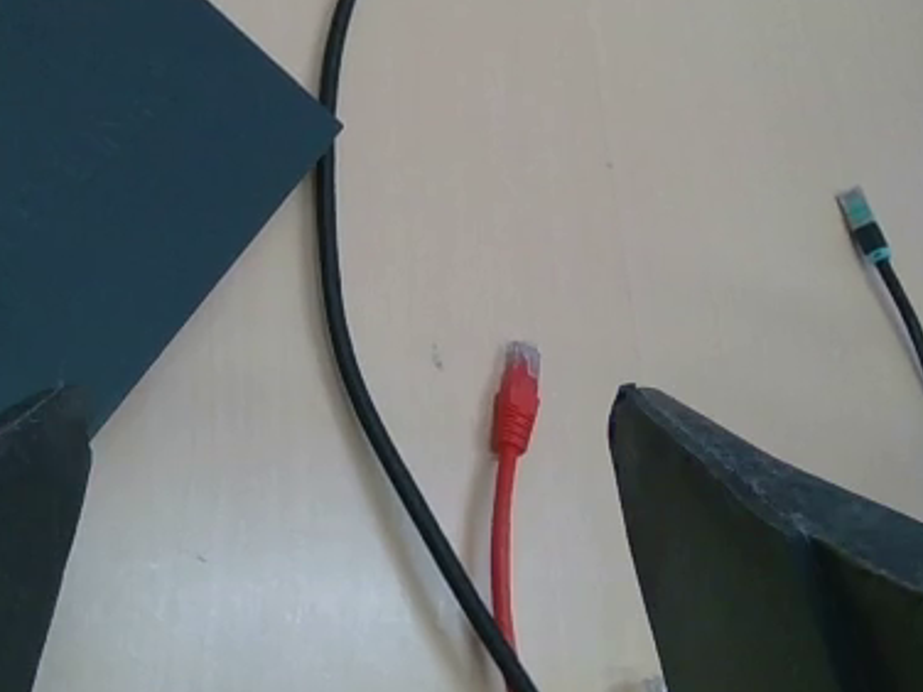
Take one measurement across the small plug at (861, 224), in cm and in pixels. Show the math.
Physical span ~ 4.3 cm
Edges: (845, 191), (880, 261)
Span in pixels = sqrt((880 - 845)**2 + (261 - 191)**2) = 78 px
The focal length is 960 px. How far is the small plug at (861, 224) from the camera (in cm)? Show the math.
Distance = focal length * physical span / span in pixels = 960 * 4.3 / 78 = 52.9 cm
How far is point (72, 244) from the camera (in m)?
0.246
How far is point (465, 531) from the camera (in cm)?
30.7
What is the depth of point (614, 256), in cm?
39.8
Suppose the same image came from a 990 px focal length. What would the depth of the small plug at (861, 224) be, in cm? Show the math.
Distance = focal length * physical span / span in pixels = 990 * 4.3 / 78 = 54.6 cm
